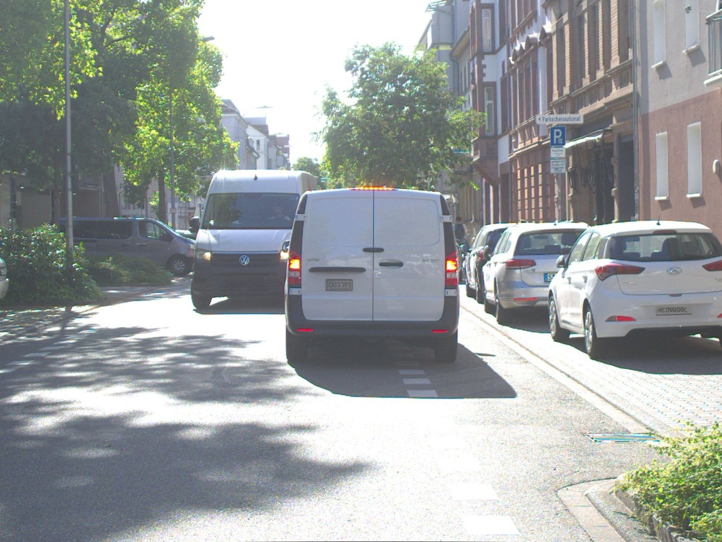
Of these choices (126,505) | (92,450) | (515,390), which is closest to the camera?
(126,505)

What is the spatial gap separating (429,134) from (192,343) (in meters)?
33.6

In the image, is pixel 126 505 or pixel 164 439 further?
pixel 164 439

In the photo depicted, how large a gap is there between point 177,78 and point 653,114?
980 inches

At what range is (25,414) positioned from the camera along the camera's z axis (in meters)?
12.9

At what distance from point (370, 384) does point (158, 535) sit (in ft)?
23.4

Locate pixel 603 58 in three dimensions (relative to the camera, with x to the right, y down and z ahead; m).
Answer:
(6.64, -5.78, 42.38)

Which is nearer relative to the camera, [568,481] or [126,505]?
[126,505]

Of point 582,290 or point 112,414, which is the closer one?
point 112,414

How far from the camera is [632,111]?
37.4 metres

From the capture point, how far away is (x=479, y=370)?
16.3m

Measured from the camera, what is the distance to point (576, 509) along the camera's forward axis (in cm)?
858

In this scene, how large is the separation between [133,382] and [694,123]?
60.7 ft

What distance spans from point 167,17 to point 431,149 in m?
10.7

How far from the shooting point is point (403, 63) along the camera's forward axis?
176 ft

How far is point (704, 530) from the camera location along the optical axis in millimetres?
7104

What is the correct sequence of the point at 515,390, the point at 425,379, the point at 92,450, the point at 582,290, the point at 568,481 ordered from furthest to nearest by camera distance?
the point at 582,290, the point at 425,379, the point at 515,390, the point at 92,450, the point at 568,481

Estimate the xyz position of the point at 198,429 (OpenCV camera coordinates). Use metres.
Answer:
(-1.23, 1.19, 11.69)

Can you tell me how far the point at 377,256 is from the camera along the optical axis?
16.1 metres

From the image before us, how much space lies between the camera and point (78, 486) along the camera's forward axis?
9152mm

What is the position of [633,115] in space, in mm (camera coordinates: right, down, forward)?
(6585, -3716, 37323)

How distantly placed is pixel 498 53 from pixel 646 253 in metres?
49.8

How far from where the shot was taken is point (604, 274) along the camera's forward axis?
670 inches
